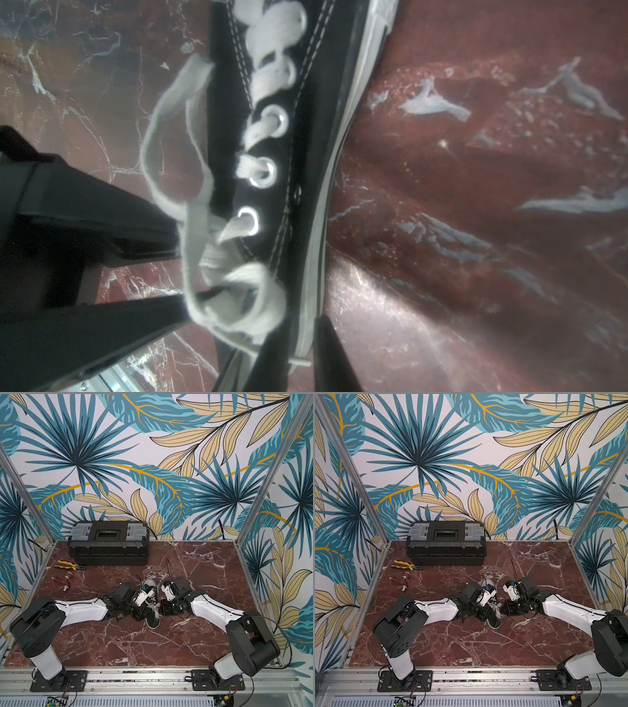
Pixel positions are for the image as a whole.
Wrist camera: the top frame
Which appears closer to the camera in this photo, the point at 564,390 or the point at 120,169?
the point at 564,390

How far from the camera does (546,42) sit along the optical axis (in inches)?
3.44

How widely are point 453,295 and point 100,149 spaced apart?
0.307 metres

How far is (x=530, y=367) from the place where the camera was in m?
0.102

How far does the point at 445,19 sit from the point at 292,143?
0.078 meters

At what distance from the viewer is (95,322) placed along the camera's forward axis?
72 mm

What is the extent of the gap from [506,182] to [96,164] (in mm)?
327

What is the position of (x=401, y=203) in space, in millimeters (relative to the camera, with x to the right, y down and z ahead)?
(40, 3, 114)

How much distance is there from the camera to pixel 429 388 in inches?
4.73

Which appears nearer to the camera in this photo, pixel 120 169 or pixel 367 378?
pixel 367 378

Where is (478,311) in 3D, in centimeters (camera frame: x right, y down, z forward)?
(7.0, 4.6, 10.7)

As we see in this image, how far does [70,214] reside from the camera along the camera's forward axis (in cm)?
7.8

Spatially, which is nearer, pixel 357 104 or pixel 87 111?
pixel 357 104

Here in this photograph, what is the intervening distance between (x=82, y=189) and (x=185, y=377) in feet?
0.651

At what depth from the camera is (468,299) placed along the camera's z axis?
0.354 ft

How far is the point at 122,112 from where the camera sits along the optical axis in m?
0.199

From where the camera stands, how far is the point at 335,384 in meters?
0.063
